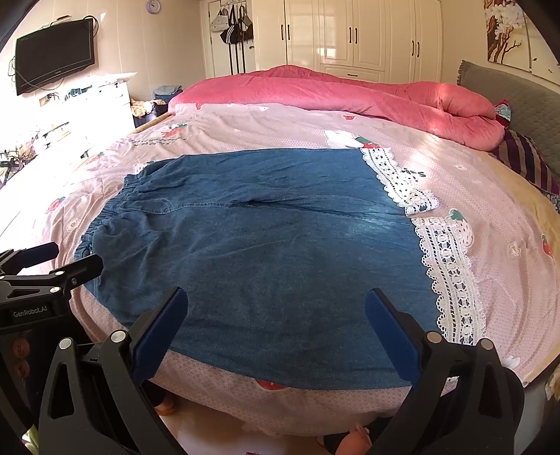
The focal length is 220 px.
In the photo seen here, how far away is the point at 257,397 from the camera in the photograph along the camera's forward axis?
15.2cm

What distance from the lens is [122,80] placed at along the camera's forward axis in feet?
3.546

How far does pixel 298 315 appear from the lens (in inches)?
6.73

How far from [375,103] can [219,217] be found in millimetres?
699

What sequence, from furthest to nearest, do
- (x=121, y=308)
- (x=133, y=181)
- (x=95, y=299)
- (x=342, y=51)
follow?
(x=342, y=51) > (x=133, y=181) > (x=95, y=299) > (x=121, y=308)

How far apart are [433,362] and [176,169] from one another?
416mm

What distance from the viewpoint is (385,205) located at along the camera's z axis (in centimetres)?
28.6

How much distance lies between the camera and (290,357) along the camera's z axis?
0.482 ft

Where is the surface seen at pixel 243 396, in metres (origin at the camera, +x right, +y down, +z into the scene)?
(-0.032, 0.153, 0.154)

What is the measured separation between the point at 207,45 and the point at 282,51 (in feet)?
4.703

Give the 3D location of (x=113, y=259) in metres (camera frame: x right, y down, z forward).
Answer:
(-0.194, 0.038, 0.201)

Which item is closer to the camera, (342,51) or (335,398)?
(335,398)

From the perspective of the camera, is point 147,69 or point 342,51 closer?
point 147,69

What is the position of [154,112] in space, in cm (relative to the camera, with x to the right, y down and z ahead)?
(-106.7, -98.7, 147.6)

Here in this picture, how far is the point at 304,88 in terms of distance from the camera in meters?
0.693

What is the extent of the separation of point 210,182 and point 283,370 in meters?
0.290

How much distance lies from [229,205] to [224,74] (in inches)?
140.85

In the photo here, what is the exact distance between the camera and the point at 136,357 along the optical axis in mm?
54

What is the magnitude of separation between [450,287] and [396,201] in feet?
0.528

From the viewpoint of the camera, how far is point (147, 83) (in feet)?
5.598

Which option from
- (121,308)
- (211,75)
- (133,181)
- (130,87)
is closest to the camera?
(121,308)

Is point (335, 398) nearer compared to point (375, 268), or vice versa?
point (335, 398)

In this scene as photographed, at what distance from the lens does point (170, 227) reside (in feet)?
0.833
